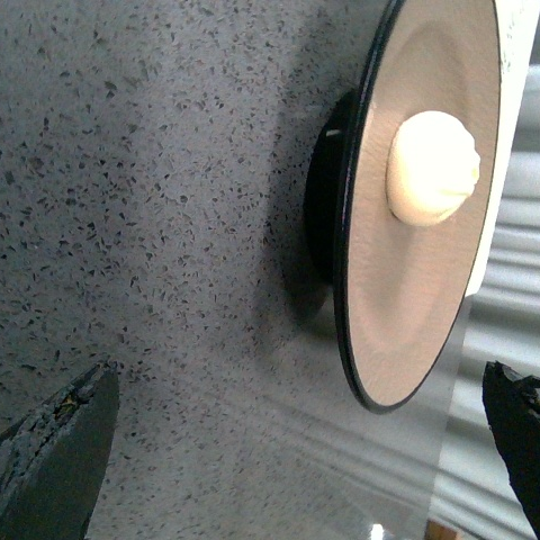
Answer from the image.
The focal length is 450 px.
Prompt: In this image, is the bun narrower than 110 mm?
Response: yes

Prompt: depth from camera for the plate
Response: It's about 288 mm away.

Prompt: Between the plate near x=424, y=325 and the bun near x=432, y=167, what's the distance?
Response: It comes to 114 mm.

